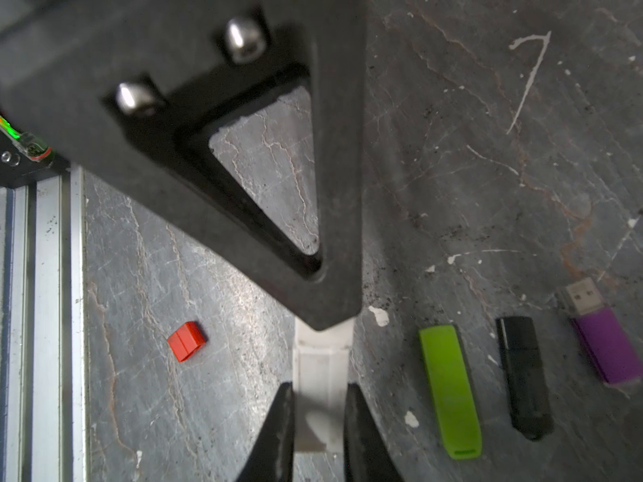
> How much deeper does the black drive seen at (x=524, y=375) sit in the image than the white usb drive seen at (x=320, y=368)?
4.6 centimeters
> Along the viewing direction, how far away is the spot at (x=581, y=313)?
13.5 centimeters
> In terms of distance to the camera, which is greater: the spot at (x=620, y=69) or the uncapped purple drive seen at (x=605, y=346)?
the spot at (x=620, y=69)
